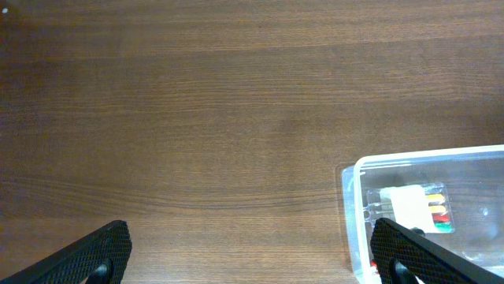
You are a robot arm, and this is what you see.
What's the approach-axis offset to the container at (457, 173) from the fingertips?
26.0cm

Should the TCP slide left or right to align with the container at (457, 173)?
Right

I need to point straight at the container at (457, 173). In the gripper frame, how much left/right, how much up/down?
Right 31.7cm, then down 14.3cm

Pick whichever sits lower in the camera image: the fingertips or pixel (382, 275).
Pixel (382, 275)

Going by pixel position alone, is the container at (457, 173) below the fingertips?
No

